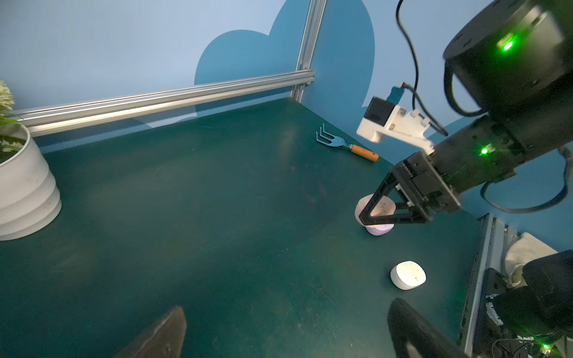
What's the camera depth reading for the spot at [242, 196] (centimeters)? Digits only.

42

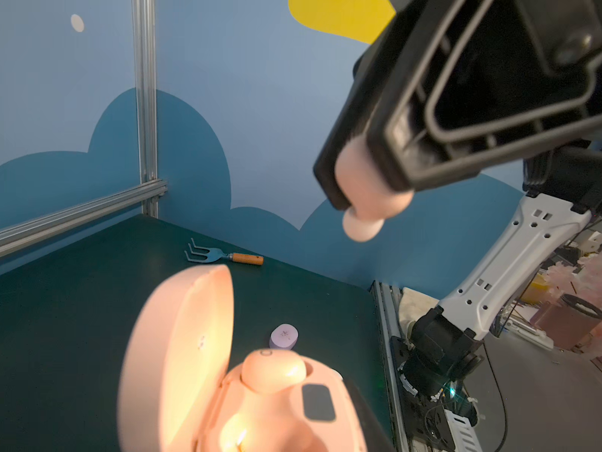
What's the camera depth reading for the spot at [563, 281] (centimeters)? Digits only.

86

